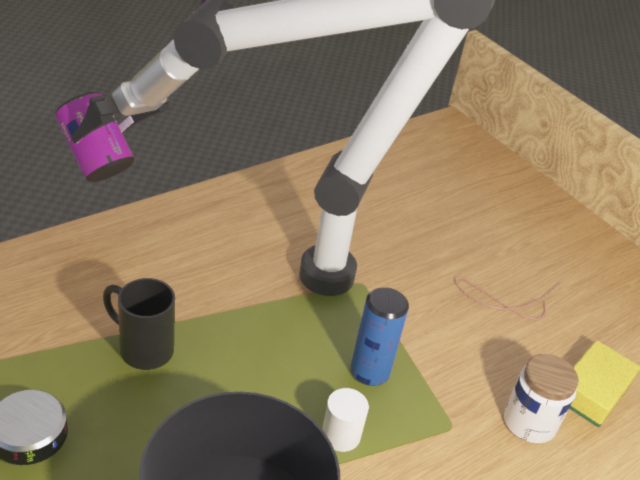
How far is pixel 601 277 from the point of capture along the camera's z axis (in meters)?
1.317

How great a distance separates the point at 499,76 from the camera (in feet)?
5.006

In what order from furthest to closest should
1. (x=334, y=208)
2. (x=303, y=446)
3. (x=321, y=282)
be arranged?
(x=321, y=282) > (x=334, y=208) > (x=303, y=446)

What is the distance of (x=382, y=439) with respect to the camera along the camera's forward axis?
1030mm

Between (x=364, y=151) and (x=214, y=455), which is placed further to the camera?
(x=364, y=151)

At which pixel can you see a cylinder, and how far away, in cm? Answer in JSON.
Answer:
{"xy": [345, 418], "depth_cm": 97.3}

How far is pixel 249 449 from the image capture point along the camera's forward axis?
97.3cm

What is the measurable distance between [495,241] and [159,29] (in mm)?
2257

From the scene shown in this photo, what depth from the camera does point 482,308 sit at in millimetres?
1230

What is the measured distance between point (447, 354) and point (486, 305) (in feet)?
0.398

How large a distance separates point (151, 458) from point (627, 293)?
2.583ft

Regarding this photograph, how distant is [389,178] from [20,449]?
76.3 cm

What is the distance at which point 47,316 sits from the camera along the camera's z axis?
1.113 metres

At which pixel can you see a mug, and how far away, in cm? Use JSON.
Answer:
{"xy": [144, 333], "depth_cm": 101.9}

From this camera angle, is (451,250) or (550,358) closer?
(550,358)

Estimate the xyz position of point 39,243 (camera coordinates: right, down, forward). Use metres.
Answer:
(-0.403, 0.005, 1.214)

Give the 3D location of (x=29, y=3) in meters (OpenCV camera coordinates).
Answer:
(-1.128, -0.918, 3.276)

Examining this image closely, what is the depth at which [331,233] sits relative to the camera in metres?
1.146

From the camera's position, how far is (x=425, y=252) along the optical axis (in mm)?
1308
